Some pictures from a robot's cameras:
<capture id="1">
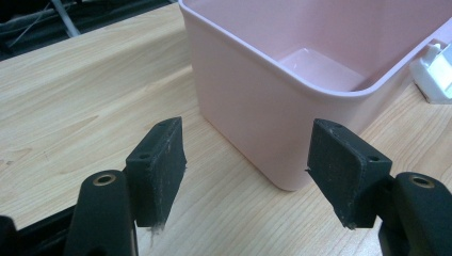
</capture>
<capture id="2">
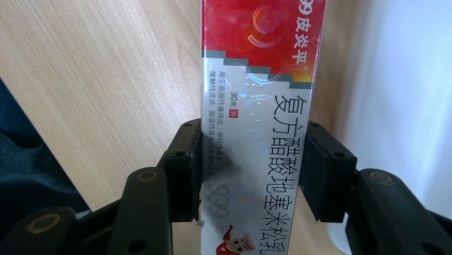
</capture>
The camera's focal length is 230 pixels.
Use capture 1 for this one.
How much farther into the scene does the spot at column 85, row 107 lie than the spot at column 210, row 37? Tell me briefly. Just about 12.0 centimeters.
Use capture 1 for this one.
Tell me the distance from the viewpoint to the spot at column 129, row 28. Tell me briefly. It's 39.9 centimeters away.
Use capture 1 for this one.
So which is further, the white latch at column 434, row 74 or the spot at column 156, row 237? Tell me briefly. I think the spot at column 156, row 237.
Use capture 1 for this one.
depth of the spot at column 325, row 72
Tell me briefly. 31.7 centimeters from the camera.
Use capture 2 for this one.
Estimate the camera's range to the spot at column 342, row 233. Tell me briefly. About 18.2 centimeters.
